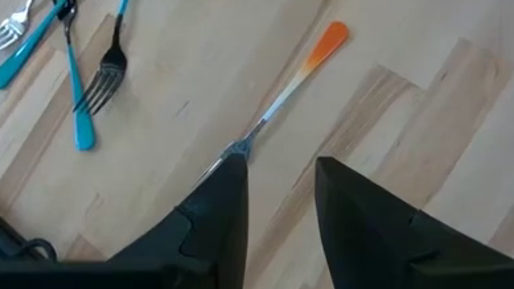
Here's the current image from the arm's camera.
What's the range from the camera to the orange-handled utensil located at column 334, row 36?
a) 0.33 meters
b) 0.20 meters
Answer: a
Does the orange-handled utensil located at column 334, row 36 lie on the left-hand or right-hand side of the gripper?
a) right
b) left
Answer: a
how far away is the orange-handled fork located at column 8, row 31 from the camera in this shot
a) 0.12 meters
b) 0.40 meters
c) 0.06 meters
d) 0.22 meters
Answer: b
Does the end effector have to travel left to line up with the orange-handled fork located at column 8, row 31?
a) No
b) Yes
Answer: b
